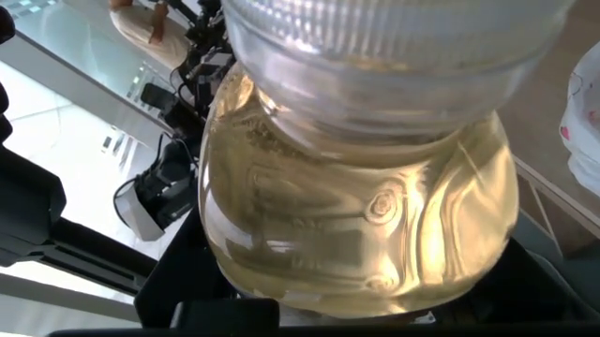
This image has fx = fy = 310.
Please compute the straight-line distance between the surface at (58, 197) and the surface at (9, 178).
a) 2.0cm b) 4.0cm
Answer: b)
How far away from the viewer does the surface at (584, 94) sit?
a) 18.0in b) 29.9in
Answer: a)
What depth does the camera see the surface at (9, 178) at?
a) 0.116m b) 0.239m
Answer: b)
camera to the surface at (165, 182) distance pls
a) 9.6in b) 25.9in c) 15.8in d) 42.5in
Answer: b)
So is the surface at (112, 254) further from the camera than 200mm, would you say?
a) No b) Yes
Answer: b)
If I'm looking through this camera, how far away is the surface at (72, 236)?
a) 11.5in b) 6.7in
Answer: a)
